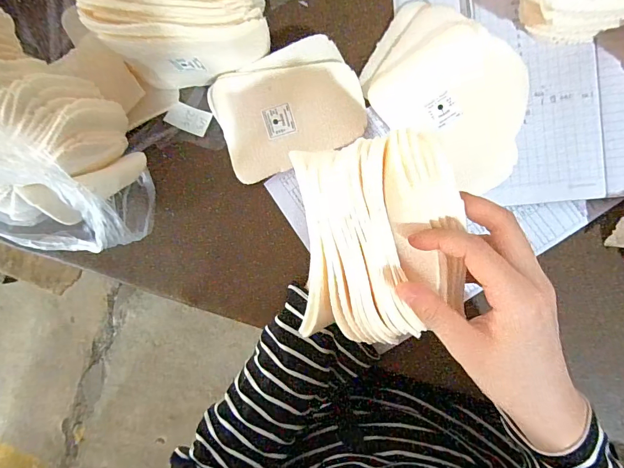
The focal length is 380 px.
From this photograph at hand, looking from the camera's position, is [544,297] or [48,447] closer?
[544,297]

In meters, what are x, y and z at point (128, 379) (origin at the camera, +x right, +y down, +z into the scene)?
(-0.565, 0.449, 1.168)

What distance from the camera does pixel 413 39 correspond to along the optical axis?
0.352m

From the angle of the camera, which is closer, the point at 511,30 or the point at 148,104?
the point at 511,30

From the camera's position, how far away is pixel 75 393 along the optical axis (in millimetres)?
1171

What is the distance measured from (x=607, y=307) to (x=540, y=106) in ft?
0.646

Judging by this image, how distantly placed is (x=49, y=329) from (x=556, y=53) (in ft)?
4.682

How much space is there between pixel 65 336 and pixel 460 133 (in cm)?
129.1

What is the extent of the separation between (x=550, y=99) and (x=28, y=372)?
4.985 ft

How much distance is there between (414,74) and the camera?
34.5 centimetres

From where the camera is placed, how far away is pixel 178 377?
3.828 feet

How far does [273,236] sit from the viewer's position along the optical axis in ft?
1.289

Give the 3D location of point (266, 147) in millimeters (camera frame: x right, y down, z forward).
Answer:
(-45, -87, 377)

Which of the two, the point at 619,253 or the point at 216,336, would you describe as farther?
the point at 216,336

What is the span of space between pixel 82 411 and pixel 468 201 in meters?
1.352

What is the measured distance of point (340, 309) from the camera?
0.875ft

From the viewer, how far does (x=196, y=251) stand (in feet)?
1.323

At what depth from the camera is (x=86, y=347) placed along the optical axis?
1.177 m

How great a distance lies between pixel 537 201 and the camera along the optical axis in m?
0.353

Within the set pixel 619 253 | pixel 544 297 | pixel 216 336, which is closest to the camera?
pixel 544 297

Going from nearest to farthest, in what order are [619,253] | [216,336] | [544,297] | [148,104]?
[544,297] → [619,253] → [148,104] → [216,336]

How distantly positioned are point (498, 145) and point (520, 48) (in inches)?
3.76

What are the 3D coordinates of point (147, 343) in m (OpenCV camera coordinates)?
(-0.503, 0.335, 1.156)
